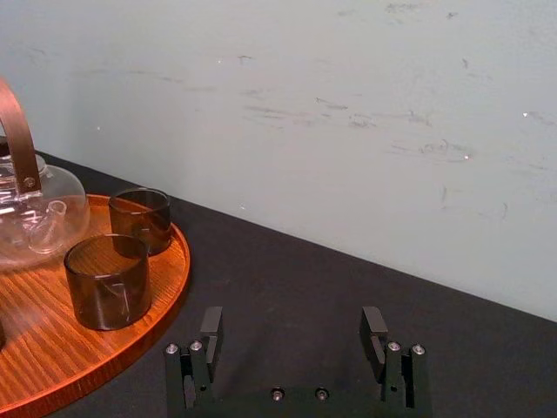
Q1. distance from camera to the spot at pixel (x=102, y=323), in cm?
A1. approximately 28.6 cm

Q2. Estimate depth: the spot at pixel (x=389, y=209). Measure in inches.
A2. approximately 16.6 in

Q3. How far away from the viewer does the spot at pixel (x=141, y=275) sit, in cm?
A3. approximately 29.0 cm

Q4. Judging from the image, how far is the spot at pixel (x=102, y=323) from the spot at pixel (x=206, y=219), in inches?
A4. approximately 9.2 in

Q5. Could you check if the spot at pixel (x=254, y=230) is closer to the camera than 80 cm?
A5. yes

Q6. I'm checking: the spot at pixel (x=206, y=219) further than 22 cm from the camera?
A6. yes

